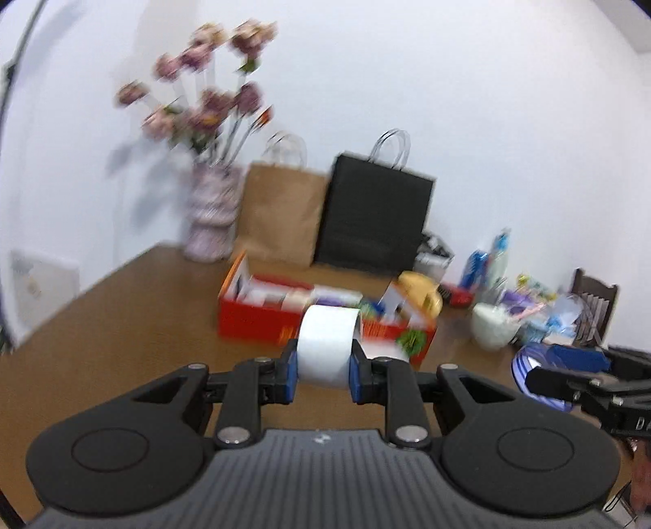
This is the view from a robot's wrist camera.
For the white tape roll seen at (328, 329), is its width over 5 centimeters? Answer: Nope.
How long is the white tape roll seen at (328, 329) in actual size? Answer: It's about 3.8 centimeters long.
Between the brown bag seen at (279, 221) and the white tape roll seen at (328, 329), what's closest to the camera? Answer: That's the white tape roll.
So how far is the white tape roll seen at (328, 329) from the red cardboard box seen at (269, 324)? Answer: They're about 28.2 centimeters apart.
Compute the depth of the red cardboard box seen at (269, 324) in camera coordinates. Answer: Approximately 40.3 centimeters.
